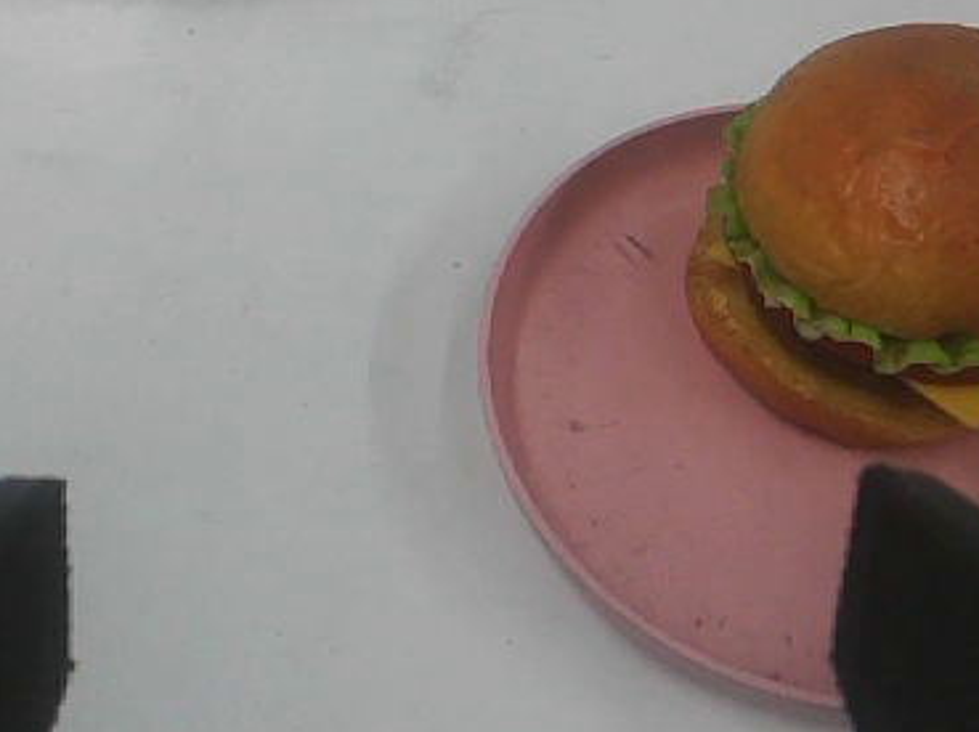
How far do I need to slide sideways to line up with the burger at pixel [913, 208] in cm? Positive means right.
12.4
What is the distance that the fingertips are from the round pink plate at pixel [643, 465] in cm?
28.4
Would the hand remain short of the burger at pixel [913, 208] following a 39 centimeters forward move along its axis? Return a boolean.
False
